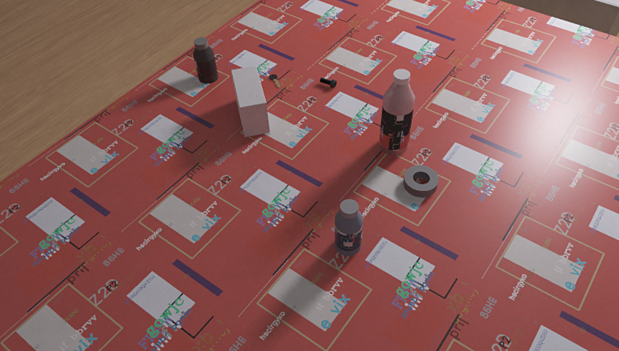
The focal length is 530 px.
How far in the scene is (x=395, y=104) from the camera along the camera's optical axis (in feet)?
3.231

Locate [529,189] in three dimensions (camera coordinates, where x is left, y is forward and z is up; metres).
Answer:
(-0.418, 1.013, -0.026)

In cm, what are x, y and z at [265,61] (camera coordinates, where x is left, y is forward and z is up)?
(10.8, 130.4, 27.9)

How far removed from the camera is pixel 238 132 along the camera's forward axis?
3.744ft

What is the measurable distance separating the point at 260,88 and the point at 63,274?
51.1cm

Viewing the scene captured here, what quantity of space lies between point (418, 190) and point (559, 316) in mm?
313

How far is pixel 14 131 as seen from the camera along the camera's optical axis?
2507 millimetres

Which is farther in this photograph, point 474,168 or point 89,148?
point 89,148

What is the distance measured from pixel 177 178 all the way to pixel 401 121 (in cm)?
45.3

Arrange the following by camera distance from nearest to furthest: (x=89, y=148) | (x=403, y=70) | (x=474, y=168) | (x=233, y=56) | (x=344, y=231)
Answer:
(x=344, y=231)
(x=403, y=70)
(x=474, y=168)
(x=89, y=148)
(x=233, y=56)

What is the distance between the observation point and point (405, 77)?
37.67 inches

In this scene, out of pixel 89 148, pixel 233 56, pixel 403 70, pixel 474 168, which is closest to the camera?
pixel 403 70

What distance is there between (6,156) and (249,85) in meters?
1.789

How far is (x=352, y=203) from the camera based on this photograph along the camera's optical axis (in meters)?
0.865

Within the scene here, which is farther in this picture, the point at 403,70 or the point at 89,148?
the point at 89,148

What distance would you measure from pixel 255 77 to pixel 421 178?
0.407 meters

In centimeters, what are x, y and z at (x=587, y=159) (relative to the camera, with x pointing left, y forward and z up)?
(-55.1, 105.7, 3.1)

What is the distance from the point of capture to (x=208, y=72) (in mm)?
1231

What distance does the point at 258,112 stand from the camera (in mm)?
1089

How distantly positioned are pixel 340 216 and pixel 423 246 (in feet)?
0.566

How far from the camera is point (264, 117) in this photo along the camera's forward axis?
1.103 metres

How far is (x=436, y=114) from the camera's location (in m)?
1.158
